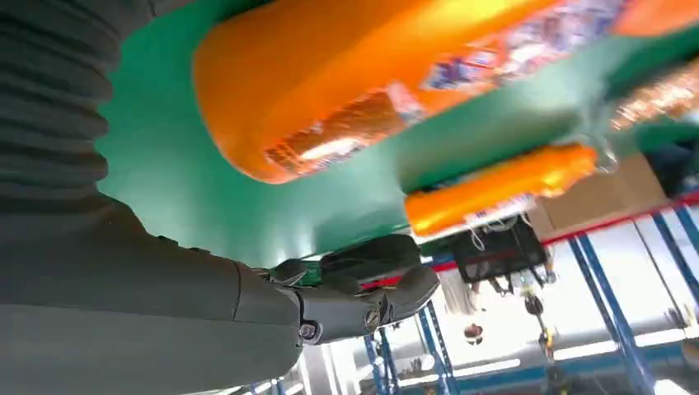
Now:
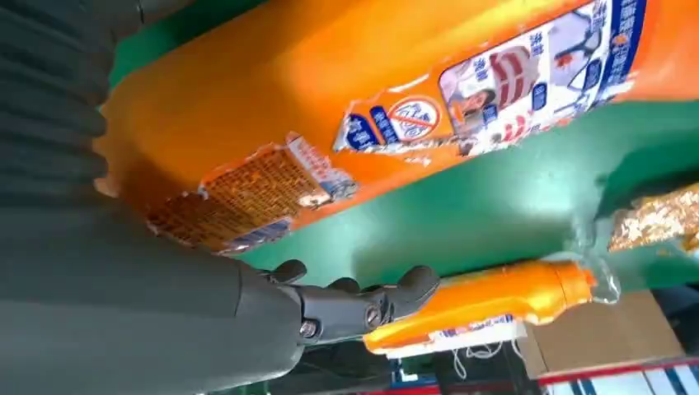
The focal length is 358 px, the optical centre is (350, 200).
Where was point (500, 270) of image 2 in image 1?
[518, 159]
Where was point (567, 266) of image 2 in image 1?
[573, 147]
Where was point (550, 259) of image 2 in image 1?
[559, 143]
